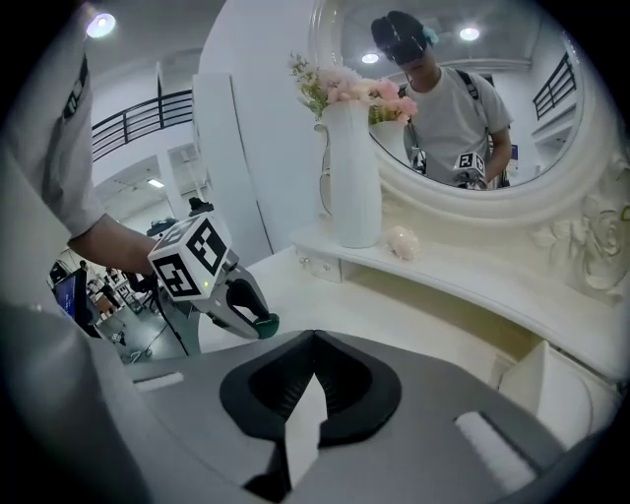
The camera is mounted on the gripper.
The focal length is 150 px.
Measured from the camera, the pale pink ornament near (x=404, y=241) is 19.0 cm away.
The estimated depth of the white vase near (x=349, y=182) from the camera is 22.1 cm.
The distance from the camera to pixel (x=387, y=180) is 23.0 cm.
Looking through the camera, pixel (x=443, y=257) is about 17.2 cm away.
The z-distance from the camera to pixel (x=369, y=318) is 22.1 cm.
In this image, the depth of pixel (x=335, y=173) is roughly 22.1 cm.
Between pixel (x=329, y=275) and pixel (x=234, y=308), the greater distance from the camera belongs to pixel (x=329, y=275).
